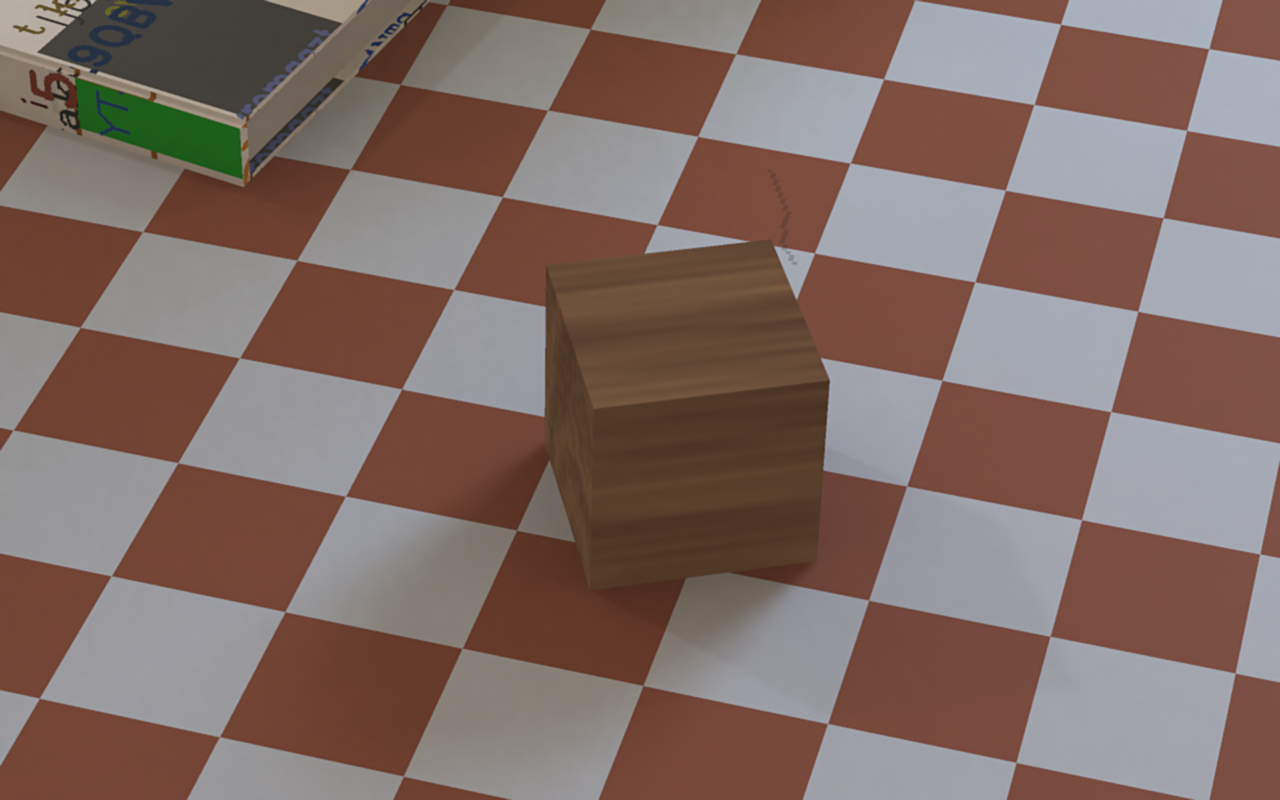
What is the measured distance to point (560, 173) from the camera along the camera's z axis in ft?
1.788

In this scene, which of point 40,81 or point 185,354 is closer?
point 185,354

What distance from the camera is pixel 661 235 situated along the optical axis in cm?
53.3

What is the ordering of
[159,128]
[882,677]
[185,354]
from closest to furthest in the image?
1. [882,677]
2. [185,354]
3. [159,128]

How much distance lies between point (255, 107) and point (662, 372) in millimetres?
108

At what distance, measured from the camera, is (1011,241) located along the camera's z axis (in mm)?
534

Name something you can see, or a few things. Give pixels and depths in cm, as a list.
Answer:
- block [684,413]: 45.5 cm

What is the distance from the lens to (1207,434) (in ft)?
1.638

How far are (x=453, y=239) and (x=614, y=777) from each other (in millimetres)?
116

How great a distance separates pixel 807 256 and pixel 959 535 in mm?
66

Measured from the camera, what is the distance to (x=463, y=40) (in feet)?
1.881

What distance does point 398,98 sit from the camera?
0.560 m

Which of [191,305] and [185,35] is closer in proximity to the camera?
[191,305]

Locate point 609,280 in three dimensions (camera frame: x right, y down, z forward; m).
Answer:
(-0.004, -0.016, 0.472)

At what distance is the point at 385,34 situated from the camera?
1.877ft

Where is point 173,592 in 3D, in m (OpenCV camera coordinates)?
(-0.062, 0.025, 0.469)

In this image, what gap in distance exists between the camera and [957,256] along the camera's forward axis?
1.741 feet

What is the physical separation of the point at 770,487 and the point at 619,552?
0.86 inches
